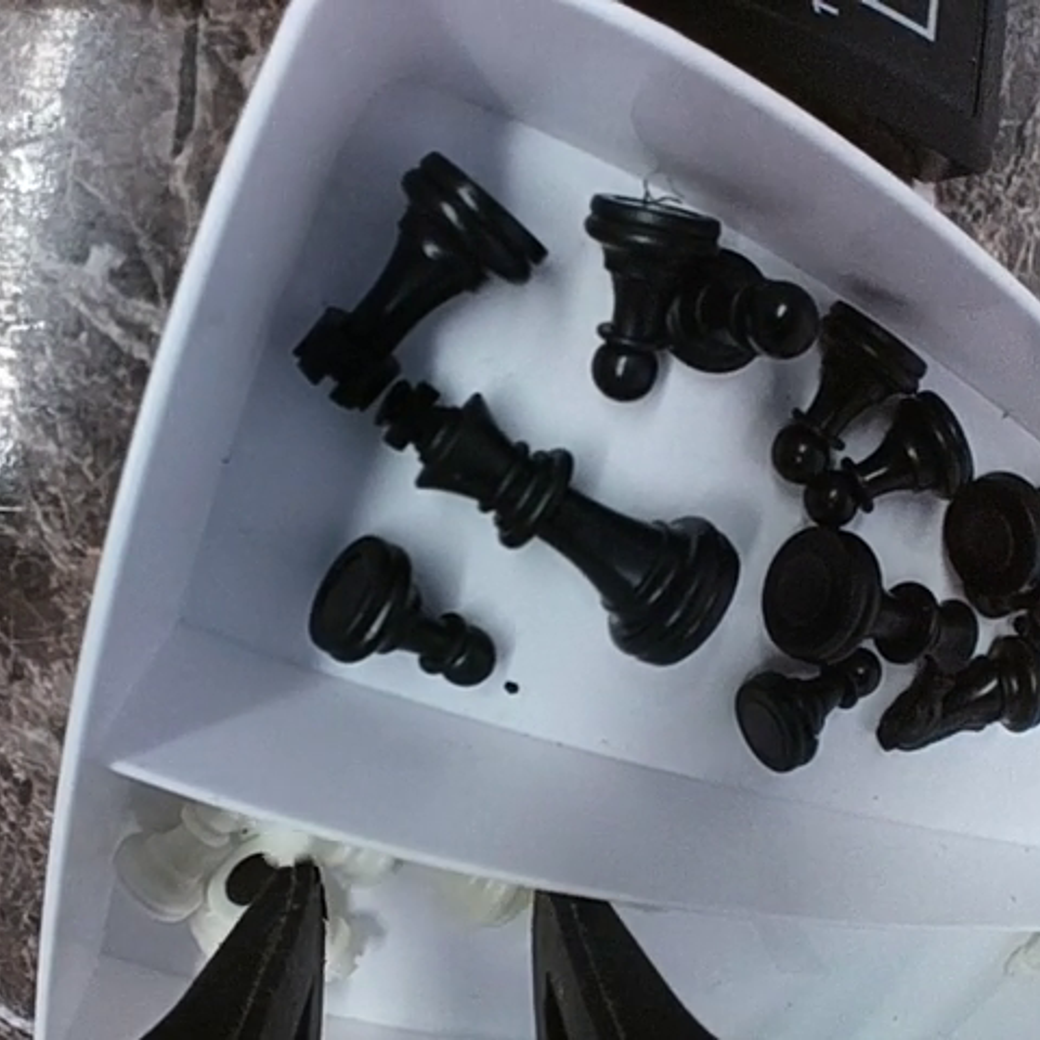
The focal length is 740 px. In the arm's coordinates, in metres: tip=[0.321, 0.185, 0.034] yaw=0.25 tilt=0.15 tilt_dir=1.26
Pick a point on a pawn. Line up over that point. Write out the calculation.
Pawn: at (926, 453)
Going straight down, the gripper lands at: (419, 814)
Error right in the image: about 0.067 m
Error up in the image: about 0.060 m
Image right, in the arm's axes = (cos(yaw), sin(yaw)) = (cos(0.25), sin(0.25)) = (0.969, 0.247)
Image up, in the arm's axes = (-sin(yaw), cos(yaw)) = (-0.247, 0.969)
Move = error right * image right + error up * image up = 0.067 * (0.969, 0.247) + 0.060 * (-0.247, 0.969) = (0.050, 0.075) m
Target = tip + move = (0.321, 0.185) + (0.050, 0.075) = (0.371, 0.260) m
Distance to move = sqrt(0.050^2 + 0.075^2) = 0.090 m
Lined up before moving (within 0.02 m)? 0.090 >= 0.02, so no
